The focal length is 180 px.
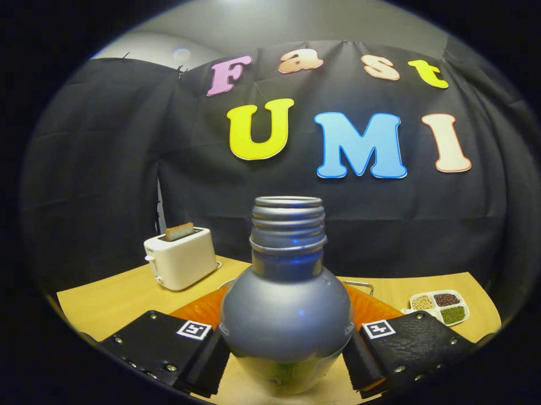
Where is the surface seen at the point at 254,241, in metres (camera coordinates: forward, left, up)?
(0.080, 0.007, -0.020)

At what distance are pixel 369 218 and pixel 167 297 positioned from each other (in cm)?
70.4

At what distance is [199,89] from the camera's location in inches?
34.51

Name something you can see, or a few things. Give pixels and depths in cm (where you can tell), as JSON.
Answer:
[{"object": "silver bottle", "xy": [285, 315], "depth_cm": 6.1}, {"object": "white toaster", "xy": [181, 261], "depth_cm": 47.3}, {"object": "divided dish", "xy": [440, 307]}, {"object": "tabletop", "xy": [110, 304]}]

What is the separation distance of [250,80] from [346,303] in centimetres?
101.6

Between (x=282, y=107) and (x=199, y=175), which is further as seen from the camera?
(x=199, y=175)

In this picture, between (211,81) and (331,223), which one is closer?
(331,223)

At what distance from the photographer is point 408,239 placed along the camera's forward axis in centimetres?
49.8

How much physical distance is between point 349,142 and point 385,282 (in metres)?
0.529

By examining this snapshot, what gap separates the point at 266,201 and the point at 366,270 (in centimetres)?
66.5

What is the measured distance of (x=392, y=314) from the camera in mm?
68

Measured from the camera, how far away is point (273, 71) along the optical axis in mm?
677

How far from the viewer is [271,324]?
59 millimetres

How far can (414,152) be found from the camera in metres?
0.473

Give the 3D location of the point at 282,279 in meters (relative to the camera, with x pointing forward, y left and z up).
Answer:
(0.072, -0.005, -0.037)

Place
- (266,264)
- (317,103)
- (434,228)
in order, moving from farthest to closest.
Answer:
(317,103)
(434,228)
(266,264)

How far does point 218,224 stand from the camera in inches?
32.41

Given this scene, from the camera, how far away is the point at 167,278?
438 mm
